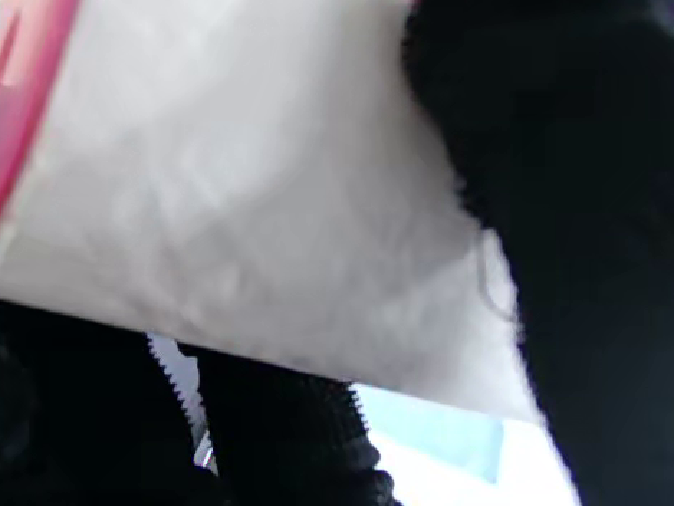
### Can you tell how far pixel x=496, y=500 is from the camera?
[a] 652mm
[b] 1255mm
a

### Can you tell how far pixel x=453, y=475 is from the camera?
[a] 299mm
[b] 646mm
b

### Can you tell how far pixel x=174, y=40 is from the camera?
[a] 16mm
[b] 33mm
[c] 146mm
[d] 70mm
d

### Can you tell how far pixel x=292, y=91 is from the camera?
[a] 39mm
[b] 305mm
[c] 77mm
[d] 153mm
c

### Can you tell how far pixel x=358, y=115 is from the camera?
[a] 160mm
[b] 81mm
b

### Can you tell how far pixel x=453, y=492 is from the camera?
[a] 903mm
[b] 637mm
b

